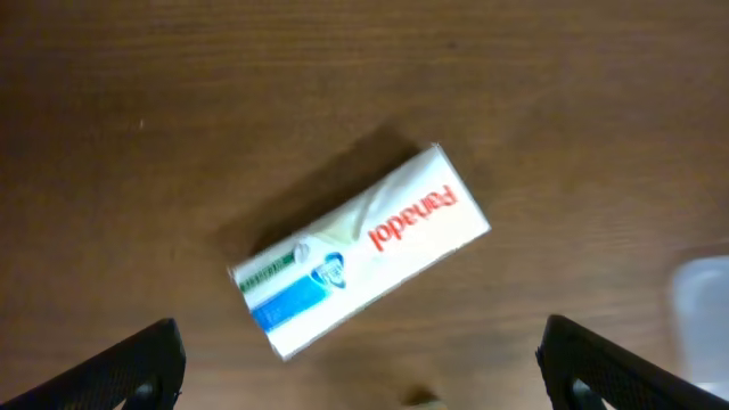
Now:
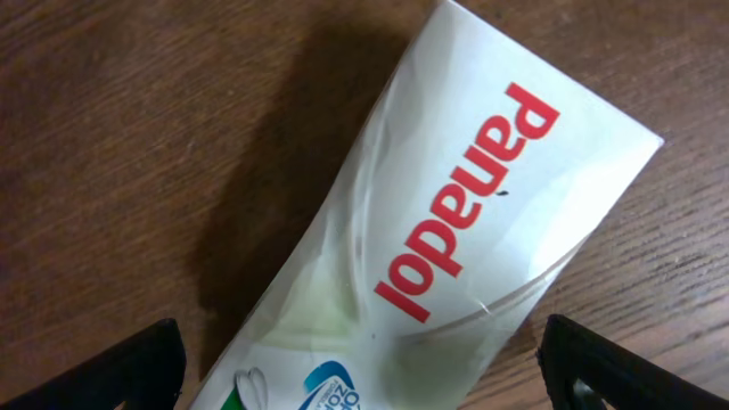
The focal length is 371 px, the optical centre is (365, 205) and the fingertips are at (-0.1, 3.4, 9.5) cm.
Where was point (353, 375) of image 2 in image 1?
[345, 260]
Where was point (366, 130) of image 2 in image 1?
[387, 177]
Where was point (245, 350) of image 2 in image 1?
[305, 236]
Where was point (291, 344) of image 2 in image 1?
[325, 240]
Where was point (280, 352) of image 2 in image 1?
[320, 241]
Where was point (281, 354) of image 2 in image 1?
[320, 242]
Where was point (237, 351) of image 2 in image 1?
[302, 237]
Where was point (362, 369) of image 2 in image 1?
[349, 259]
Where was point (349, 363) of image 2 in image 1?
[345, 255]
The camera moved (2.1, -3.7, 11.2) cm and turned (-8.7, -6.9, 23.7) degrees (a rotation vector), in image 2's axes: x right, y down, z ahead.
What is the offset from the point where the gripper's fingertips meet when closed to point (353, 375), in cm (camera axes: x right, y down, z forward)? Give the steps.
In image 1: (345, 260)
Lens distortion: small
With the camera's turn undone = (345, 260) rotated by (8.7, 6.9, -23.7) degrees = (401, 199)
Disparity in y = 199 - 375 = -176 px
Pixels from centre = 199 - 205 = -6 px
Depth = (focal length * move down - pixels from centre * move ahead) / disparity = (371 * (-3.7) - (-6) * 11.2) / (-176) = (-1372.7 - (-67.2)) / (-176) = -1305.5 / (-176) = 7.4 cm
Right of the camera = (x - centre x) * depth / focal length = (353 - 365) * 7.4 / 371 = -0.2 cm
Down from the camera = (y - centre y) * depth / focal length = (375 - 205) * 7.4 / 371 = 3.4 cm
From the fingertips = (right, down, depth) - fingertips = (-0.2, 3.4, 7.4) - (-0.1, 3.4, 9.5) = (-0.1, 0.0, -2.1) cm
Is that point where the fingertips would close? yes
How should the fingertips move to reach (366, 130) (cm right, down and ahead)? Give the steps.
In image 1: (387, 177)
Lens distortion: small
With the camera's turn undone = (387, 177) rotated by (8.7, 6.9, -23.7) degrees = (407, 104)
Disparity in x = 407 - 366 = 41 px
Pixels from centre = 407 - 365 = 42 px
Depth = (focal length * move right - pixels from centre * move ahead) / disparity = (371 * 2.1 - 42 * 11.2) / 41 = (779.1 - 470.4) / 41 = 308.7 / 41 = 7.5 cm
Right of the camera = (x - centre x) * depth / focal length = (366 - 365) * 7.5 / 371 = 0.0 cm
Down from the camera = (y - centre y) * depth / focal length = (130 - 205) * 7.5 / 371 = -1.5 cm
From the fingertips = (right, down, depth) - fingertips = (0.0, -1.5, 7.5) - (-0.1, 3.4, 9.5) = (0.1, -4.9, -2.0) cm
Is that point where the fingertips would close? no
